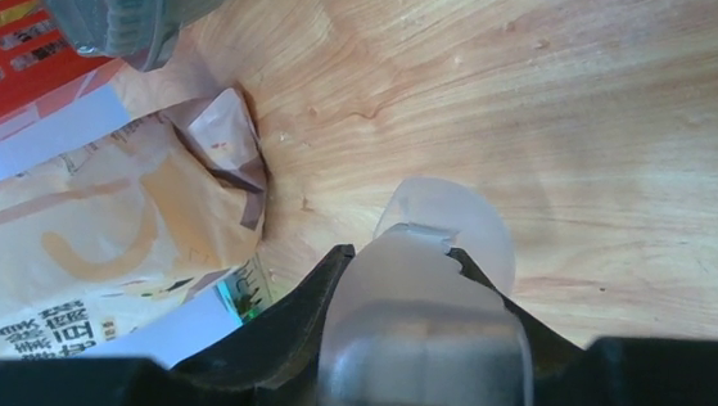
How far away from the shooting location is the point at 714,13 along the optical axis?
0.110 meters

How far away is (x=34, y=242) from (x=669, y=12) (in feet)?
1.192

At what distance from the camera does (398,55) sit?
8.33 inches

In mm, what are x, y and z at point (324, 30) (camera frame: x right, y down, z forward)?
(-15, -78, 249)

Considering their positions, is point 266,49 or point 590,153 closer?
point 590,153

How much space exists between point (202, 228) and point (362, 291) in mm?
333

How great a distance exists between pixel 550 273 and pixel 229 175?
0.273 metres

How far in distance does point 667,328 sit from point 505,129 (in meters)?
0.082

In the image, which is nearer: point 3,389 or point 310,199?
point 3,389

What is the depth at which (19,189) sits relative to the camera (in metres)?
0.367

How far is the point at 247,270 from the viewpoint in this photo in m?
0.684

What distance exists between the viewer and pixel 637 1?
4.82 inches

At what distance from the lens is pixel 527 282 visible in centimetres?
22.0

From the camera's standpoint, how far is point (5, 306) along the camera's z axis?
0.344 meters

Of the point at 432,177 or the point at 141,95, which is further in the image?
the point at 141,95

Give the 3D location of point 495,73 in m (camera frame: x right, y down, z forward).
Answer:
(0.044, -0.041, 0.173)

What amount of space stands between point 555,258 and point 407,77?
8.9 centimetres

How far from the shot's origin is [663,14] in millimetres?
119

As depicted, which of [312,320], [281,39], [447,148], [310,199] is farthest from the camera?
[310,199]

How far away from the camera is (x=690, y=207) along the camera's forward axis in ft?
0.457

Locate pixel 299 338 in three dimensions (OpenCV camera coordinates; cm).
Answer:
(-0.9, 2.0, 8.5)

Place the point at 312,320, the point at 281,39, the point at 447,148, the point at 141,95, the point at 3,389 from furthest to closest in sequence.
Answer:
the point at 141,95
the point at 281,39
the point at 447,148
the point at 312,320
the point at 3,389

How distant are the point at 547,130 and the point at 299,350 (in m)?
0.119
